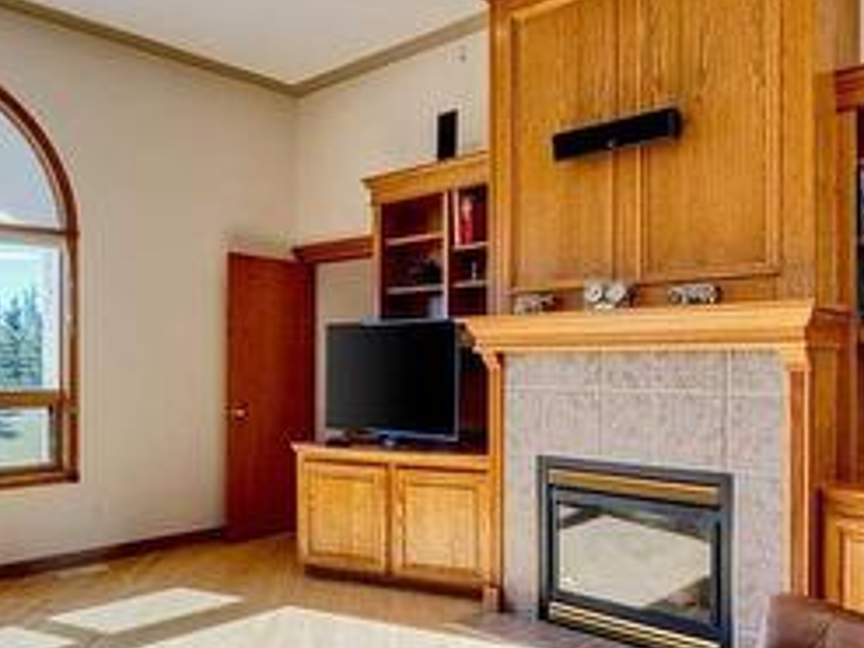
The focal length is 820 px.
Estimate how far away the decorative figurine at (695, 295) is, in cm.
347.3
